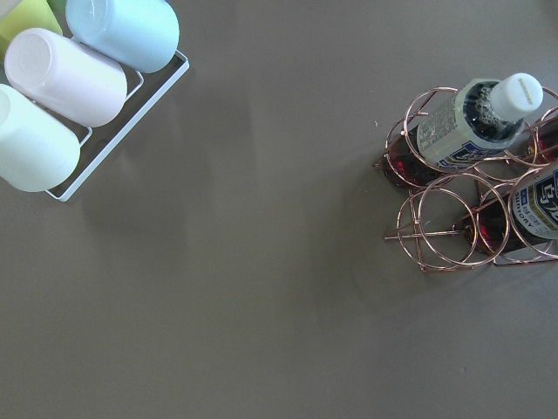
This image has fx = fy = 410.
Which is the closer of the two, the surface at [1, 135] or the cup rack at [117, 127]?
The surface at [1, 135].
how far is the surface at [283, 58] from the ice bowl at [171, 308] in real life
Not visible.
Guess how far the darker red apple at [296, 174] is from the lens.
Can't see any darker red apple.
